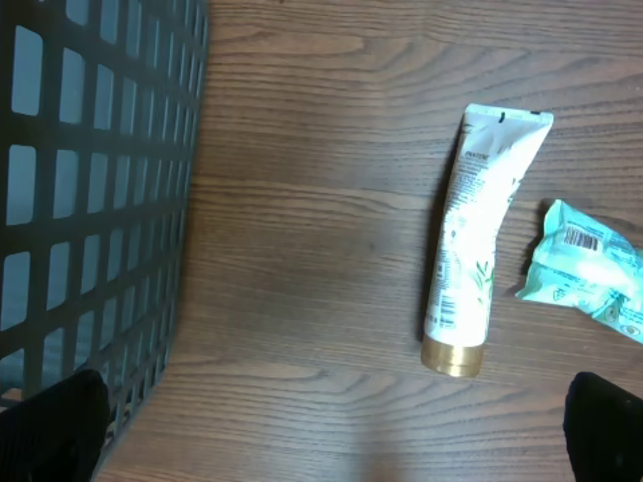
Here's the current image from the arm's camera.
Can you confirm the grey basket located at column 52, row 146 lies to the right of the end effector? Yes or no? Answer: No
Can you confirm the teal packet located at column 606, row 279 lies to the right of the end effector? Yes or no? Answer: Yes
For this image, determine the depth of the teal packet located at column 606, row 279. Answer: Somewhere near 32.1 cm.
Distance from the jaw tips to the grey basket along the approach axis? Answer: Estimated 8.2 cm.
